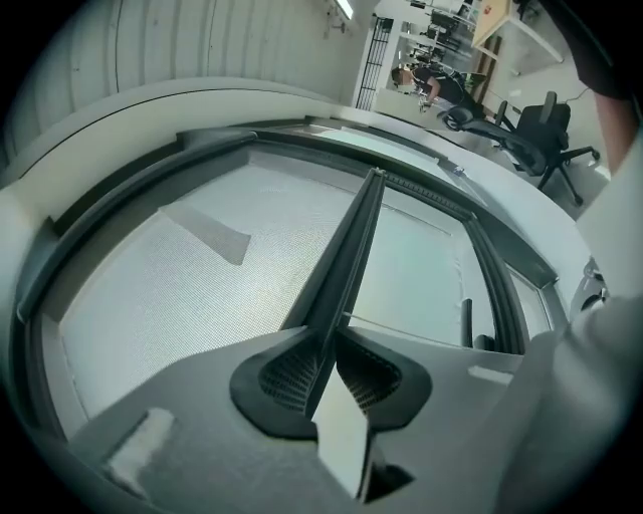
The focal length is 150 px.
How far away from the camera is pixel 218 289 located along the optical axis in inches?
6.98

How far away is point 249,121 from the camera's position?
995 mm

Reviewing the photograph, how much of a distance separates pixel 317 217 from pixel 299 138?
0.31 metres

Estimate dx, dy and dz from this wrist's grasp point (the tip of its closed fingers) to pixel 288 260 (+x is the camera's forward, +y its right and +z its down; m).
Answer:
(0.118, -0.059, -0.040)

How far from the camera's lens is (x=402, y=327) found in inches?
7.11

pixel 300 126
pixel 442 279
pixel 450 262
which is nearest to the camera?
pixel 442 279

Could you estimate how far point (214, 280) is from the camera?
18.4 cm

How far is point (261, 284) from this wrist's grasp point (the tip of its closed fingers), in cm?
12.4

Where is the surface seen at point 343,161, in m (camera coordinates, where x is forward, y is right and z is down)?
(0.384, 0.059, -0.253)

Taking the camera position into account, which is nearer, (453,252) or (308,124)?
(453,252)

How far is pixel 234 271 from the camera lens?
0.20 metres

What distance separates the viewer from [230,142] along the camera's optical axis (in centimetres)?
35.9

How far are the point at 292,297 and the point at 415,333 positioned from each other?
0.577ft

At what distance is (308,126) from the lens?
1.57 metres

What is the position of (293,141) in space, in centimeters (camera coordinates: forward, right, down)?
(41.9, -9.0, -35.5)

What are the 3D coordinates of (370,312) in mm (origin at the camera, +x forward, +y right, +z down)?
(191, 65, 82)

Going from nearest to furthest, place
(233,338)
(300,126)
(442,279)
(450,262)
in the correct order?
(233,338) → (442,279) → (450,262) → (300,126)

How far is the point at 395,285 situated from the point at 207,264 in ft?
0.96

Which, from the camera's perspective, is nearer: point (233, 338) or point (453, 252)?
point (233, 338)

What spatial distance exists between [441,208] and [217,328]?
1.763ft

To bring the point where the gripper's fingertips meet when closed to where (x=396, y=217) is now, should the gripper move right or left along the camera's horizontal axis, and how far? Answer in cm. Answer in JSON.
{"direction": "right", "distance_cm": 18.8}

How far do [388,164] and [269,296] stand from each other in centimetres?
43.7

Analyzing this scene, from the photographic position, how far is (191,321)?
14.3 cm

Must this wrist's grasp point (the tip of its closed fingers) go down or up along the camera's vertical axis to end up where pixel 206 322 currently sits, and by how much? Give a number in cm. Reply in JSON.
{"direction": "down", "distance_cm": 3.3}

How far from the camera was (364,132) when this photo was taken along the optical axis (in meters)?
1.50

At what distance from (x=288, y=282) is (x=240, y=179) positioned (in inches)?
14.37

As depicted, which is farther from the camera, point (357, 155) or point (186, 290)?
point (357, 155)
